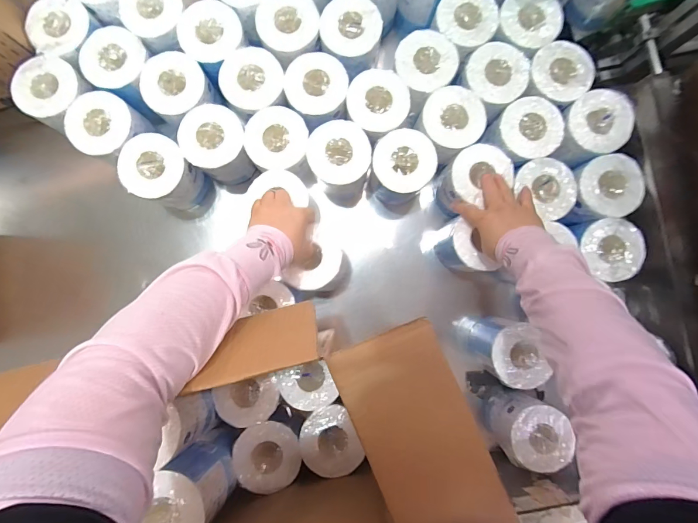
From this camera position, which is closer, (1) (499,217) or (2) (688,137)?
(1) (499,217)

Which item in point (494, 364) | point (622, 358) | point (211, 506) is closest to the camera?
point (622, 358)

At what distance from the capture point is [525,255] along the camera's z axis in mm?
416

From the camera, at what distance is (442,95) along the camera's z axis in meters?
0.548

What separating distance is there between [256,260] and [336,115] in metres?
0.293

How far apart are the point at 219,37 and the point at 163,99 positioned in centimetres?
13.2

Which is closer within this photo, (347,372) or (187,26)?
(347,372)

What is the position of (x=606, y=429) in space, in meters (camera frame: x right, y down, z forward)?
(0.204, 0.133, 0.278)

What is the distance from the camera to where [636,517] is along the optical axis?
223 mm

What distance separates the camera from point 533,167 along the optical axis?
55.1cm

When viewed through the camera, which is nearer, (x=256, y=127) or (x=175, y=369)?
(x=175, y=369)

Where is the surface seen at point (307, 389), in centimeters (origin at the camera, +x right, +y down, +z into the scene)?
(-6.2, 18.9, 51.8)

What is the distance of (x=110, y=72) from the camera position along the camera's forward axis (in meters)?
0.552

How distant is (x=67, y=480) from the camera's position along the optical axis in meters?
0.192

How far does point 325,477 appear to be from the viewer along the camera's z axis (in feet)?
1.667

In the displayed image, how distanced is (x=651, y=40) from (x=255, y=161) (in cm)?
65.0

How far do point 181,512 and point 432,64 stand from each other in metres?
0.695

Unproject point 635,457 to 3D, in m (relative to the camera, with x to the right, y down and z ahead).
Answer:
(0.196, 0.135, 0.242)

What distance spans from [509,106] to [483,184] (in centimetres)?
13.4

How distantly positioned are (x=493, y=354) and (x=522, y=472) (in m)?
0.214

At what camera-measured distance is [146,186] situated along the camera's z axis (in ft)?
1.775

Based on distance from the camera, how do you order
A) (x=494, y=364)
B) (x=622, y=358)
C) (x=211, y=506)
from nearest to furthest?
(x=622, y=358) < (x=211, y=506) < (x=494, y=364)

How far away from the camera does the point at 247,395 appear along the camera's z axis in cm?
52.6
